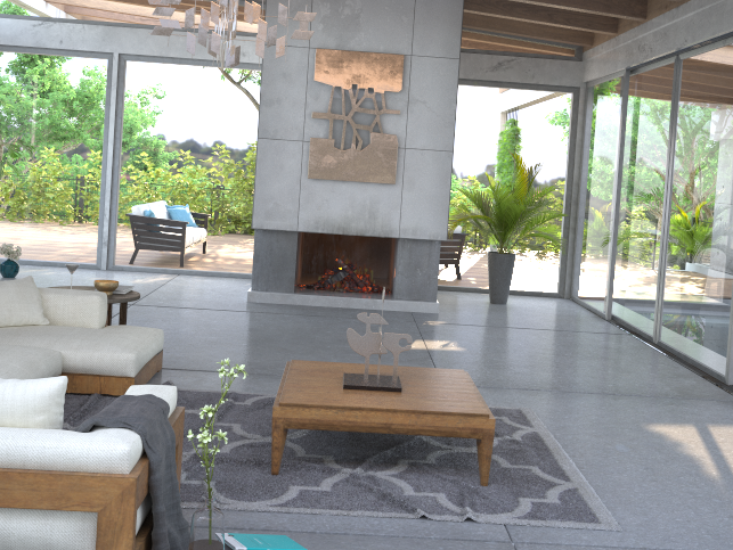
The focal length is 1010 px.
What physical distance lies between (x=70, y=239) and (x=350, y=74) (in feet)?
14.8

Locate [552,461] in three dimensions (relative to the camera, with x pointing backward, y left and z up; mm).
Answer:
(-5329, -973, -974)

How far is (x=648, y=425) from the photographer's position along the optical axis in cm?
630

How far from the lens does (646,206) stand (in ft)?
32.9

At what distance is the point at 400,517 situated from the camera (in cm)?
436

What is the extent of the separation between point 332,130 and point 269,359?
11.5ft

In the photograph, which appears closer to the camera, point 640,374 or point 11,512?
point 11,512

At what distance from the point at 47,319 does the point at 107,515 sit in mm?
3586

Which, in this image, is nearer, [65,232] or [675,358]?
[675,358]

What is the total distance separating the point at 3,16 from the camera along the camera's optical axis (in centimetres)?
1231

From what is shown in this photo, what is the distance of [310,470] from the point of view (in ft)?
16.1

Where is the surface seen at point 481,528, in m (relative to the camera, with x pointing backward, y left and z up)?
(-4.29, -0.48, -1.06)

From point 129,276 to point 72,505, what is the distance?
29.7ft

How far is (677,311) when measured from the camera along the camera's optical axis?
8966 millimetres

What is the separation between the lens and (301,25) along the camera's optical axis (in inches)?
194

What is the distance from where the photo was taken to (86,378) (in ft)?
20.0

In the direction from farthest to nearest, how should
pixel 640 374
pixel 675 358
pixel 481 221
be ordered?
pixel 481 221 → pixel 675 358 → pixel 640 374

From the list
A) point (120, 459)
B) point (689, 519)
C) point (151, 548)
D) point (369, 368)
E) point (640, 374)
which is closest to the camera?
point (120, 459)

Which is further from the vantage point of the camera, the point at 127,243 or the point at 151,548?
the point at 127,243

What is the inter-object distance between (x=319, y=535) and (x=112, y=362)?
2438 millimetres

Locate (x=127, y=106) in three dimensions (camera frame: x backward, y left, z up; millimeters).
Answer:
(-12501, 2960, 2090)

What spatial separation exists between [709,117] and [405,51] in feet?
11.0

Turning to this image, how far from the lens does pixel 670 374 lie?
8.07 m
